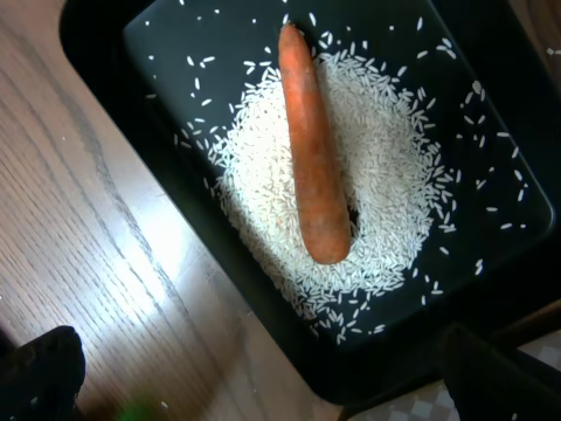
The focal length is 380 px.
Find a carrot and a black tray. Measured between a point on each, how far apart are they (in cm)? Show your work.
Carrot: at (320, 198), depth ≈ 20.6 cm
Black tray: at (560, 253), depth ≈ 21.8 cm
Gap in the image plane ≈ 14.5 cm
Depth gap = 21.8 − 20.6 = 1.2 cm
Distance = √(gap in the image plane² + depth gap²) = √(14.5² + 1.2²) = 14.5 cm
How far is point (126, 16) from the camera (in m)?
0.217
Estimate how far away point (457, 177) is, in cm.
22.4
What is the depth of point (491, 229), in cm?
22.9
